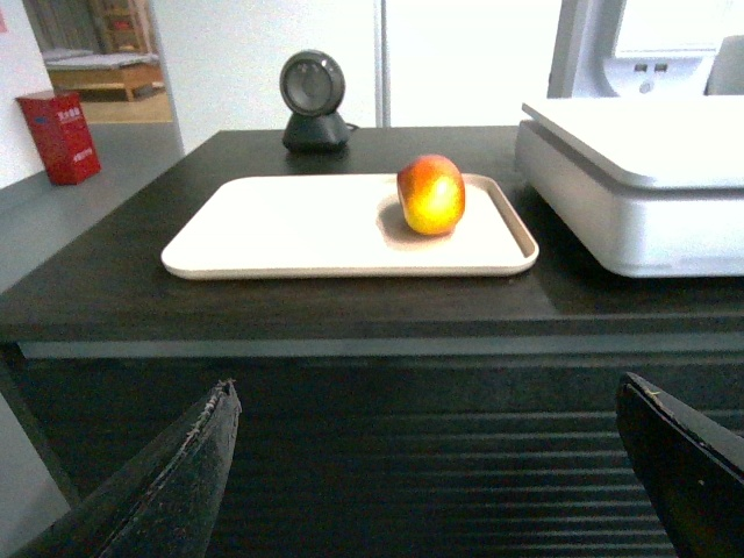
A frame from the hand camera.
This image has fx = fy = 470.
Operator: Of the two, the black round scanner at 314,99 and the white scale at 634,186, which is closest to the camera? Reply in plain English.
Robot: That would be the white scale.
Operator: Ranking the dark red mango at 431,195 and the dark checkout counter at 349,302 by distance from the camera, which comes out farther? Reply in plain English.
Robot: The dark red mango, it's more distant.
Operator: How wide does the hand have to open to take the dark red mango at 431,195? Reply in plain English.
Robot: 5.8 centimeters, roughly.
